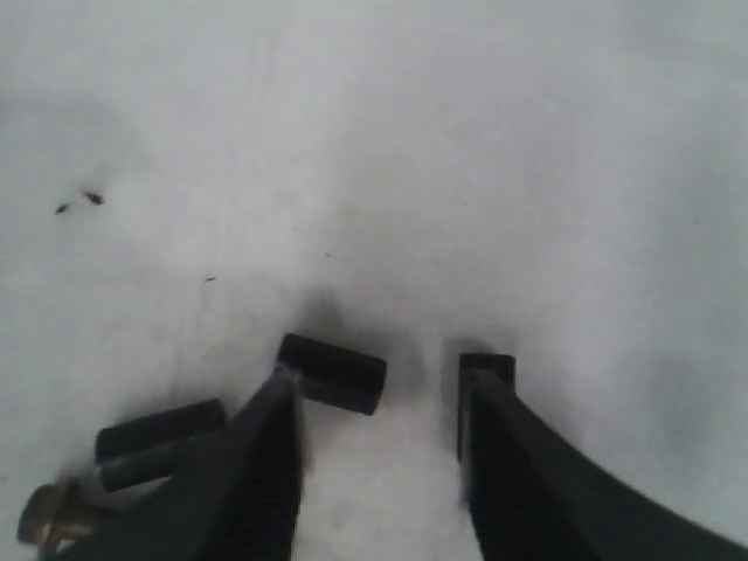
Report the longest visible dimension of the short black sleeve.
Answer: 3.3 cm
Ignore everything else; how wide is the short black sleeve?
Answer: 1.8 cm
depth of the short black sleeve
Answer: 17.4 cm
